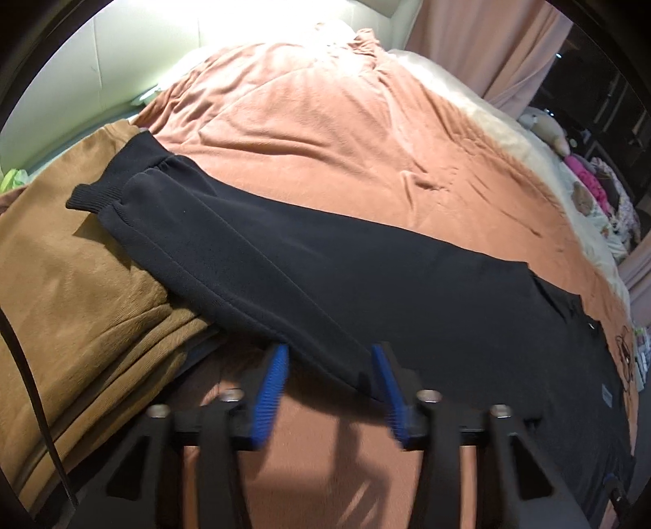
Query: Okay, how far behind the point at <334, 143> does the point at <507, 202> sit? Tell me briefly.
Result: About 0.149 m further away.
Query: Need to know the nearer one: the point at <209, 386> or the point at <274, 191>. Tell me briefly.
Result: Going with the point at <209, 386>.
Query: Given the point at <320, 147> and the point at <525, 152>, return the one farther from the camera. Answer in a sentence.
Result: The point at <525, 152> is deeper.
Query: Depth estimate for the point at <234, 324>, please. Tell me briefly.
Result: 0.108 m, roughly.
Query: Give an estimate of the distance between the point at <274, 191> and the point at <507, 202>. Tell me briefly.
Result: About 0.535 m, straight-line.
